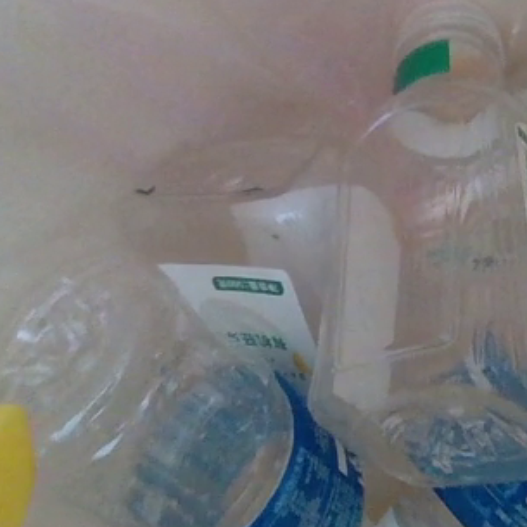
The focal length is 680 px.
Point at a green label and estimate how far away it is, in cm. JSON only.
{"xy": [429, 61], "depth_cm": 23.5}
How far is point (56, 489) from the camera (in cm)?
19.2
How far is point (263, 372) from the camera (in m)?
0.219
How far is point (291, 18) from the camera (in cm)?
23.4
